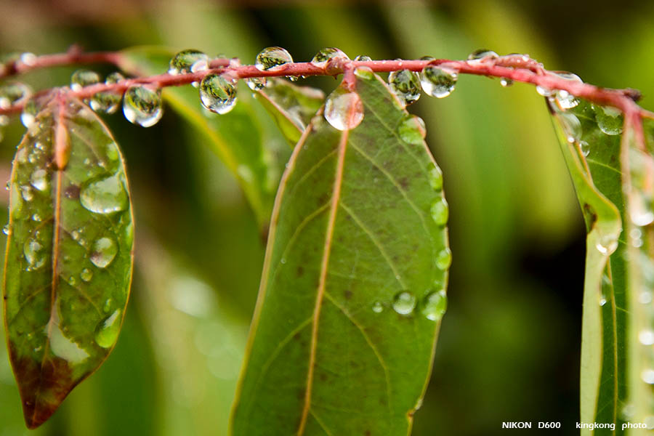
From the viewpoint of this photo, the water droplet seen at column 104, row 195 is 81 millimetres away.
